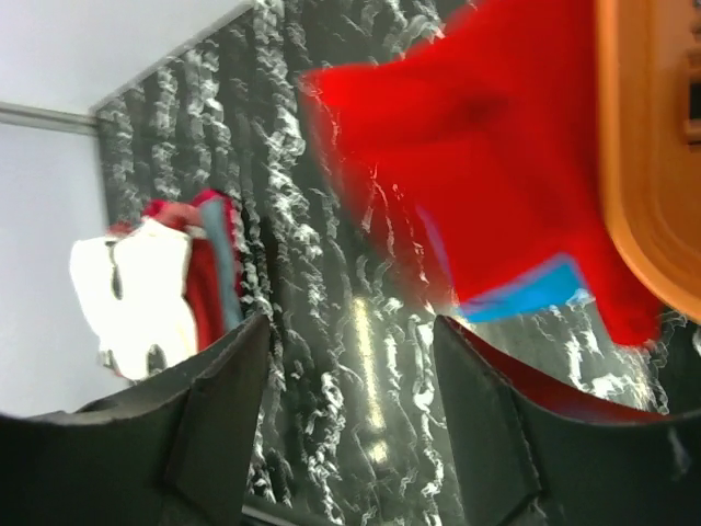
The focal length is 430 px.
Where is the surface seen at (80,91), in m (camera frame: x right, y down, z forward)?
(-0.494, -0.317, 0.763)

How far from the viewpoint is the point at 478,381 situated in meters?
0.095

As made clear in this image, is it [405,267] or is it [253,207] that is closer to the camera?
[405,267]

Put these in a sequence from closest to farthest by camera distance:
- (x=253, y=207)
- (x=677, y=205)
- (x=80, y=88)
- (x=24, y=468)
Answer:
(x=24, y=468) < (x=677, y=205) < (x=253, y=207) < (x=80, y=88)

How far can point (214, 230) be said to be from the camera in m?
0.601

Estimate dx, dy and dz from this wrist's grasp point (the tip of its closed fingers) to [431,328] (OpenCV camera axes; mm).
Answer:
(83, 45, 309)

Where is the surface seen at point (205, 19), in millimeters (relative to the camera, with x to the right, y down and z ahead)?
(-211, -351, 599)

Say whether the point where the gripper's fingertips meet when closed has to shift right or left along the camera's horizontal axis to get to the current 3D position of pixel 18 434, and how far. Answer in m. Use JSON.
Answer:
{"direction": "left", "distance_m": 0.032}

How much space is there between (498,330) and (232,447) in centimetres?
35.6

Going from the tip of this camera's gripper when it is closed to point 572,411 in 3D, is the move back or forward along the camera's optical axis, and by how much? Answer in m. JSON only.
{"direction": "back", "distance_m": 0.084}

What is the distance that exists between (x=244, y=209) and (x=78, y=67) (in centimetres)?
37.9

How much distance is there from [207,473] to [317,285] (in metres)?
0.459

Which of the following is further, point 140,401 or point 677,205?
point 677,205

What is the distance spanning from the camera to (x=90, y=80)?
73.0cm

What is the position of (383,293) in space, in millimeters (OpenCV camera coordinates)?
(33, 29, 488)

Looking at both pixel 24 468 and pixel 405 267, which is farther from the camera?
pixel 405 267

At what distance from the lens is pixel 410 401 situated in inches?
18.97

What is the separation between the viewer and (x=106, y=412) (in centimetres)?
6.7

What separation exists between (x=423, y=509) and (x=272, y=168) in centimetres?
45.7

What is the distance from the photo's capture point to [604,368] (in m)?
0.366

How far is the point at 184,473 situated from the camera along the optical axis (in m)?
0.075

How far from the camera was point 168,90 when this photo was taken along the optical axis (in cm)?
68.9

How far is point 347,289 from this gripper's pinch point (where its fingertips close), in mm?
368

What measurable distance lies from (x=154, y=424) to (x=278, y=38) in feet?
1.891

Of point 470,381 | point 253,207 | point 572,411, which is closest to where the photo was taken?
point 572,411

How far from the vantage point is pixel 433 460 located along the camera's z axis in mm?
472

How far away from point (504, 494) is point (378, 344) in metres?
0.422
